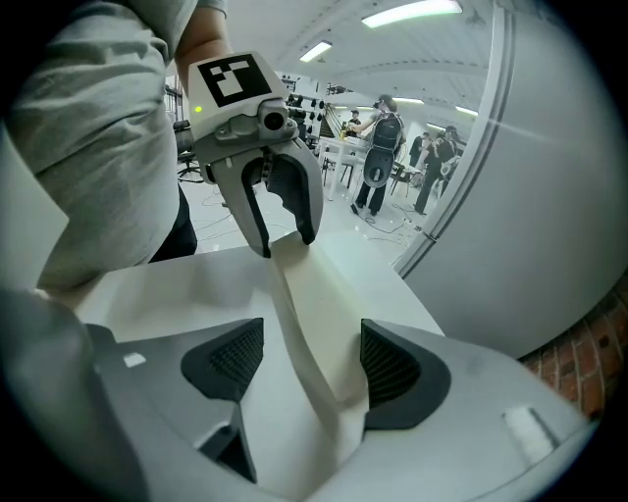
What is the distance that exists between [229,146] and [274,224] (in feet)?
4.602

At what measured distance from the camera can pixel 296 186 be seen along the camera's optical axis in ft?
0.529

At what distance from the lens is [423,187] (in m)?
2.195

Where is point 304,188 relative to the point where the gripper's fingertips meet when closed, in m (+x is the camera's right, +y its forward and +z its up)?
(-0.001, 0.042, 0.115)

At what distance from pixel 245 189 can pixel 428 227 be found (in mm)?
514

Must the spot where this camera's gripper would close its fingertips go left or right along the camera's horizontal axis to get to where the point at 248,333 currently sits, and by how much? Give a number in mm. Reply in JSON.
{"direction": "left", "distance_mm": 30}

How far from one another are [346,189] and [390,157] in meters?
1.276

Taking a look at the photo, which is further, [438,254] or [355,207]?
[355,207]

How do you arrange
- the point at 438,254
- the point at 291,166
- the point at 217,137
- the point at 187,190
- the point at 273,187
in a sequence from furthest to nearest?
the point at 187,190 > the point at 438,254 > the point at 273,187 > the point at 291,166 > the point at 217,137

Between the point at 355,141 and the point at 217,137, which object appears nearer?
the point at 217,137

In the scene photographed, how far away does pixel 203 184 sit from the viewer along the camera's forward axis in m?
1.909

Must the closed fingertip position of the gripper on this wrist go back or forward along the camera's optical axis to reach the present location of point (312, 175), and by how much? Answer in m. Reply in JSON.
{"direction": "forward", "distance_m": 0.040}

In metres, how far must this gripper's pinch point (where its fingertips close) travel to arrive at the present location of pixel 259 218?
0.090

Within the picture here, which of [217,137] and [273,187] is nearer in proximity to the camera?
[217,137]

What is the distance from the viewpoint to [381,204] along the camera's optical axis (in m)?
1.949

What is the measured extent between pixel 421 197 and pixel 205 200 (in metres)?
3.467

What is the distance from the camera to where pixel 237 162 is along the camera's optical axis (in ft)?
0.369

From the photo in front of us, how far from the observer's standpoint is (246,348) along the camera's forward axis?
72 mm

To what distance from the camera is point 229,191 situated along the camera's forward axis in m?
0.112

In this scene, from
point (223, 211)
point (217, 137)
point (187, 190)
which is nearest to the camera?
point (217, 137)

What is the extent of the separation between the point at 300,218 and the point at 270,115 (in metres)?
0.102

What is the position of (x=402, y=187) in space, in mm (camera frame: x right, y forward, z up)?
(2135, 3041, 1419)

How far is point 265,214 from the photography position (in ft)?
5.134

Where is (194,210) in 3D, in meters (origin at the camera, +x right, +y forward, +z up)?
(-1.377, 1.433, 0.437)

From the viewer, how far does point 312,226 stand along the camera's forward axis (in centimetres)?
15.2

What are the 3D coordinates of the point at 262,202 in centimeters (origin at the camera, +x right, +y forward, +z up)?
(-61.8, 173.0, 55.8)

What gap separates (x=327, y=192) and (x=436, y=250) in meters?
2.062
